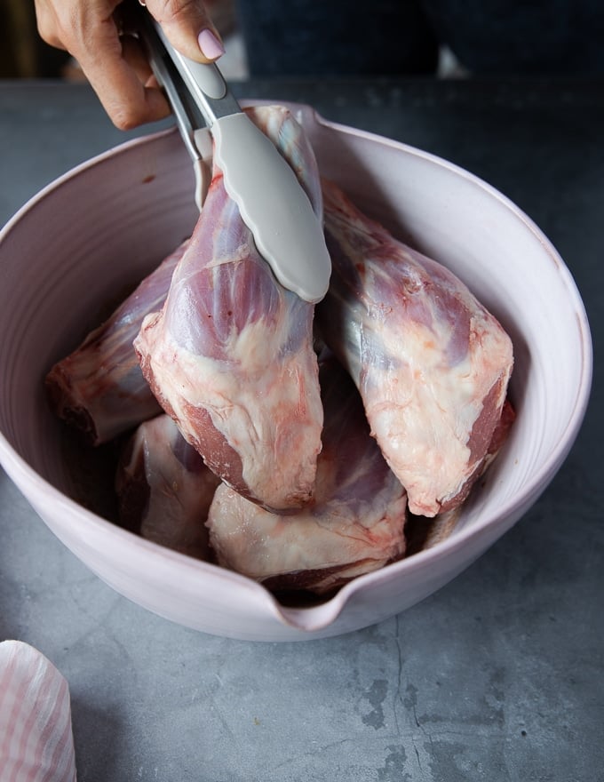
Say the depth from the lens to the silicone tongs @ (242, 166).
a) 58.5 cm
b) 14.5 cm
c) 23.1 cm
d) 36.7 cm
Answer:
a
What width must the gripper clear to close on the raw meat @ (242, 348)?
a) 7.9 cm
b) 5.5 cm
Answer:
a
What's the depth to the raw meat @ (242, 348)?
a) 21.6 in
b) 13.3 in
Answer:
a
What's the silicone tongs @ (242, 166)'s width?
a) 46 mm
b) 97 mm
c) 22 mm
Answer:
a
